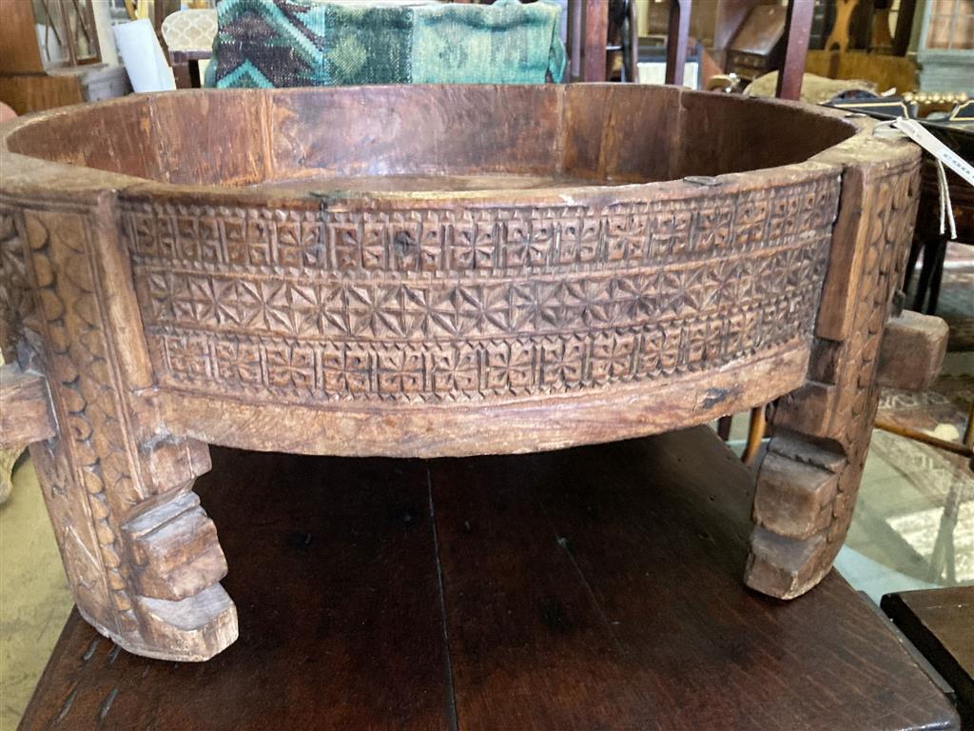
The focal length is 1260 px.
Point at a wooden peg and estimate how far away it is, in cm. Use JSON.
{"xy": [911, 351], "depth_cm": 89.5}
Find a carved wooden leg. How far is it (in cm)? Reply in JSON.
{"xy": [833, 391], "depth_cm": 86.4}
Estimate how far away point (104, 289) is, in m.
0.761
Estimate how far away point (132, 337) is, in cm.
77.6
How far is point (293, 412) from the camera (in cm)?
79.1
